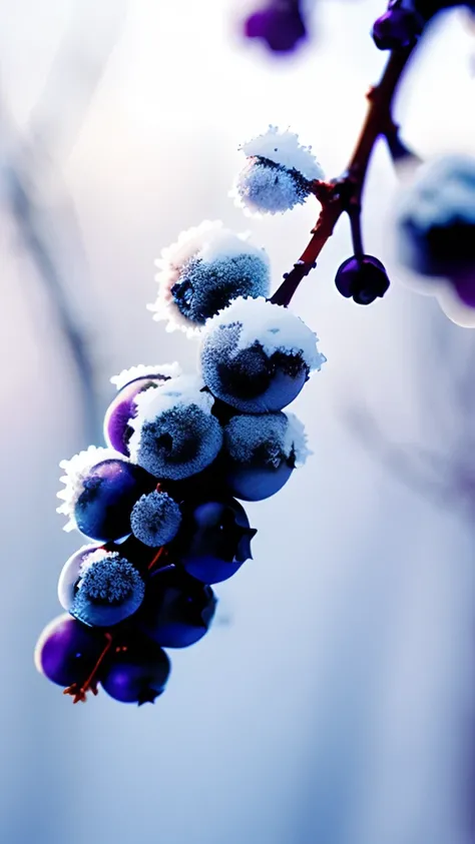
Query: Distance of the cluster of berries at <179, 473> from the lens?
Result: Approximately 0.117 meters.
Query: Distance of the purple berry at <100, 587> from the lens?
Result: Approximately 0.118 meters.
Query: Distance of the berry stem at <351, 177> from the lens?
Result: Approximately 0.109 meters.
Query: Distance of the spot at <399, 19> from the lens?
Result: Approximately 0.110 meters.
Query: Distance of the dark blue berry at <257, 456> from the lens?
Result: Approximately 0.115 meters.
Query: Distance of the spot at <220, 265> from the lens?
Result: Approximately 0.117 meters.
